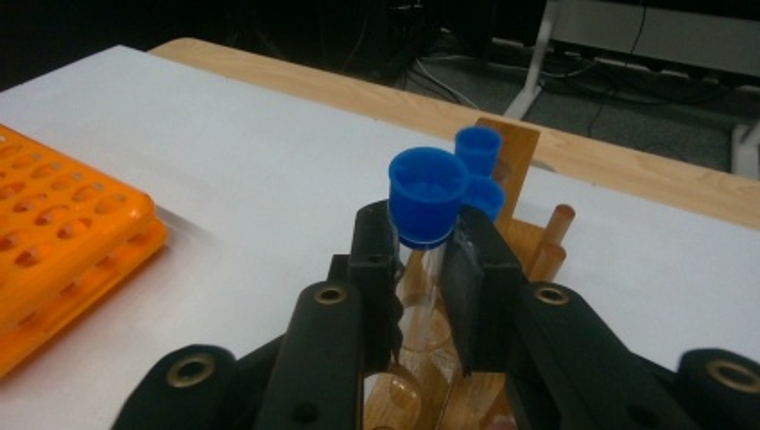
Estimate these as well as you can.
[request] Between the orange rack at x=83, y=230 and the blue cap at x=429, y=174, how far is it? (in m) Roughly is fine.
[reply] Approximately 0.24 m
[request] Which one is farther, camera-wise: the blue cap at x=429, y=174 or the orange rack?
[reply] The orange rack
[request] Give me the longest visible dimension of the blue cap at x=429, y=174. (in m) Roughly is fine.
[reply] Approximately 0.02 m
